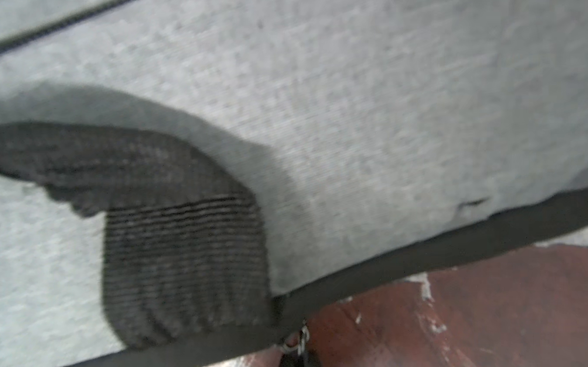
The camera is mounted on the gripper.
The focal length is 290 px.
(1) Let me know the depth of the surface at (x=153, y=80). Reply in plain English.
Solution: Around 6.9 cm.
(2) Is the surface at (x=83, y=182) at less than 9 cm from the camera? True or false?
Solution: true
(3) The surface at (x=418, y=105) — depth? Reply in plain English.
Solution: I'd estimate 7.2 cm.
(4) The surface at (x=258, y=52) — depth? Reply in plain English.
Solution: It's 6.9 cm away.
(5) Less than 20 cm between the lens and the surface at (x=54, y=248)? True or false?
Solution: true
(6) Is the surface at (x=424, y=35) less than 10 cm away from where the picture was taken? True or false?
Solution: true
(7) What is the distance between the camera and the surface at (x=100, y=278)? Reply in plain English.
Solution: Depth: 7.8 cm.
